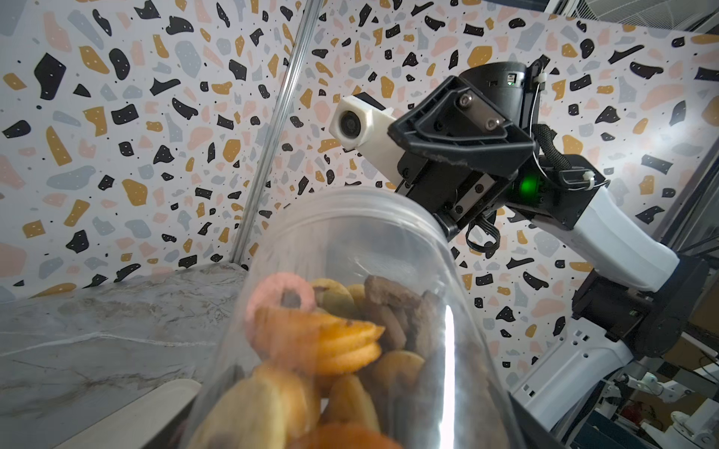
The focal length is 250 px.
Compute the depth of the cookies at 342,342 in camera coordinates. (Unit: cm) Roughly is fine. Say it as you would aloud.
five centimetres
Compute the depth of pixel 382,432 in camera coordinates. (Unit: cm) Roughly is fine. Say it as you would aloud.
five centimetres
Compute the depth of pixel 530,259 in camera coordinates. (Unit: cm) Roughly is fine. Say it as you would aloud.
sixty-three centimetres
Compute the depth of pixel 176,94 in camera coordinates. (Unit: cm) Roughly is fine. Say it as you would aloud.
fifty-two centimetres
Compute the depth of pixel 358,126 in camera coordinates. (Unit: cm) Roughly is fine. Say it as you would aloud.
twenty-one centimetres
